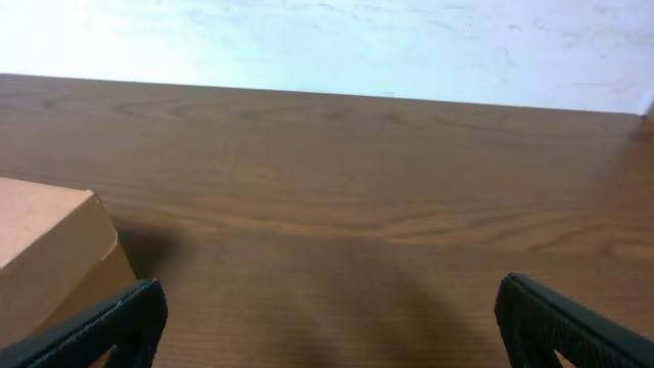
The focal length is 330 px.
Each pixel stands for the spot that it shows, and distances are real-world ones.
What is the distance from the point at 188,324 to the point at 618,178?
52.3 cm

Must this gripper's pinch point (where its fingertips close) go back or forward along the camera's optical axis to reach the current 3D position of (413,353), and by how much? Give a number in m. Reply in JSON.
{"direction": "forward", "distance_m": 0.135}

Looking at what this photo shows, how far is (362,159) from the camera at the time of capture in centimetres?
42.3

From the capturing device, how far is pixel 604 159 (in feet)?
1.50

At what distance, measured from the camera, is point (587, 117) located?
22.49 inches

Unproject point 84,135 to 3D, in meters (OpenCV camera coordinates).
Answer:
(-0.315, -0.062, 0.432)

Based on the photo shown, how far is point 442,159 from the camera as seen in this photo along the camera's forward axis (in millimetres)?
434

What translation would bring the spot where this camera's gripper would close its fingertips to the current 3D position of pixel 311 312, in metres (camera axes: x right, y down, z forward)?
(-0.010, 0.063, 0.156)

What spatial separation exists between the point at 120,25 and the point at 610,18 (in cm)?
76.3

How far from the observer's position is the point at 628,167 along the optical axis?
0.45 meters

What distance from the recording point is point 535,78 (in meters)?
0.56

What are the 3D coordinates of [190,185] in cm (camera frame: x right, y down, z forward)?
(-14.6, 0.3, 36.3)

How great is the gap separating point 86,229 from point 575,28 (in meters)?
0.68

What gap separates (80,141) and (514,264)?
1.684 feet

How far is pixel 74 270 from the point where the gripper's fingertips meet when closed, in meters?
0.17

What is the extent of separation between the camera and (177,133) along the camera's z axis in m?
0.45

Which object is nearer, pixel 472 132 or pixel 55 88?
pixel 472 132

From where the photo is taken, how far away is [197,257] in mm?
287

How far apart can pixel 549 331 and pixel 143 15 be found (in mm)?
624

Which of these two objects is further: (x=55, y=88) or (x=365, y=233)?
(x=55, y=88)

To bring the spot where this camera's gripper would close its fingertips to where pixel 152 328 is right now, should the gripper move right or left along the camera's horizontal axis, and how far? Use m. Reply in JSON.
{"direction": "left", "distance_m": 0.046}

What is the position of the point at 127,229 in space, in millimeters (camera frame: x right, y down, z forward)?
(-183, 44, 307)

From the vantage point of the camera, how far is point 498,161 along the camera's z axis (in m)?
0.44

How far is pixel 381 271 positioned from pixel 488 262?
101 millimetres

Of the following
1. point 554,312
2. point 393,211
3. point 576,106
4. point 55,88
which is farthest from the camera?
point 576,106

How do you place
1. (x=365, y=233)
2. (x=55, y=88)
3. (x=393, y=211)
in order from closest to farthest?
(x=365, y=233) → (x=393, y=211) → (x=55, y=88)

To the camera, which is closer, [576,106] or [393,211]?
[393,211]
